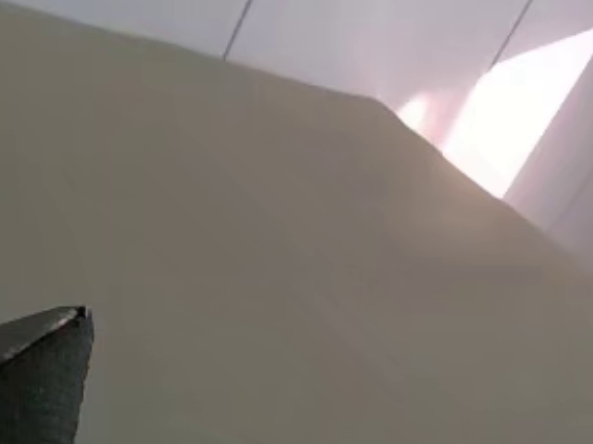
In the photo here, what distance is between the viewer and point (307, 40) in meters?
0.851

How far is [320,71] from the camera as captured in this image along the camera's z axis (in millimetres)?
873

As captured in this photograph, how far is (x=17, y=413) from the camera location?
0.257 ft

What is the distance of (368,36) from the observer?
0.880 metres

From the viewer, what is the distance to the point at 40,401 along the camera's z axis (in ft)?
0.282
